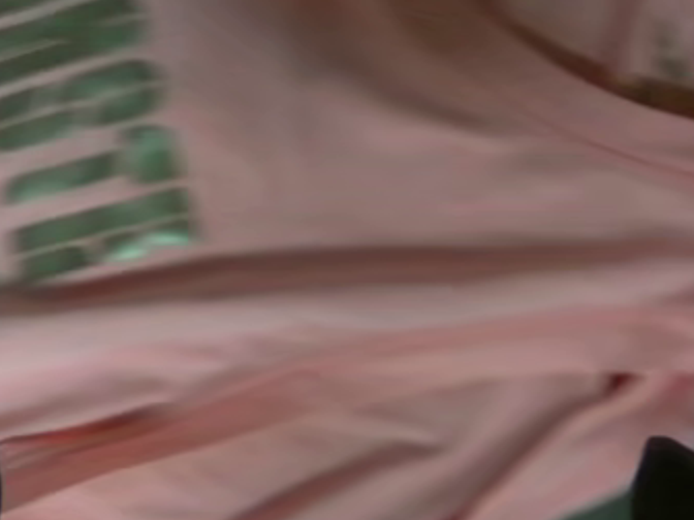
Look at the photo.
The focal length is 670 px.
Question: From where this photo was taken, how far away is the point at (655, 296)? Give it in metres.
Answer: 0.218 metres

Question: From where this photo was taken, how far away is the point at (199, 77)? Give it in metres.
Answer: 0.213 metres

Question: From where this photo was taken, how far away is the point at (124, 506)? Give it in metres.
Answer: 0.226 metres

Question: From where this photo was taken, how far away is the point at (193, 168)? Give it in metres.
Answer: 0.215 metres

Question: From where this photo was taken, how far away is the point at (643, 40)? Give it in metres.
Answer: 0.211 metres

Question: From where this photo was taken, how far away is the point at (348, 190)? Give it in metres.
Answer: 0.216 metres

